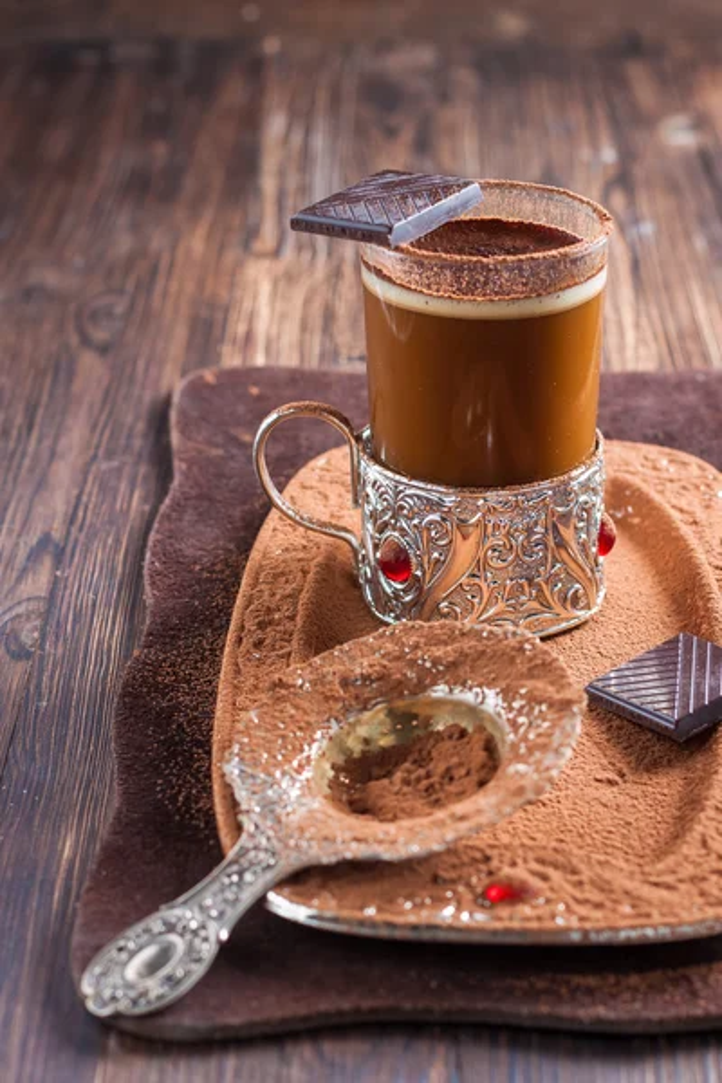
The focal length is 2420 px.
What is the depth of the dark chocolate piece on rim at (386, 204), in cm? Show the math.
Opposite edges: (290, 227), (482, 195)
Actual span across the line of sight ≈ 5.0 cm
Span in the image = √((482 - 290)² + (227 - 195)²) = 195 px
Distance from the camera = focal length · actual span / span in the image = 2420 · 5.0 / 195 = 62.1 cm
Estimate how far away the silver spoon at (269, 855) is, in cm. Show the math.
Opposite edges: (80, 987), (583, 701)
Actual span across the line of sight ≈ 13.5 cm
Span in the image = √((583 - 80)² + (987 - 701)²) = 579 px
Distance from the camera = focal length · actual span / span in the image = 2420 · 13.5 / 579 = 56.4 cm
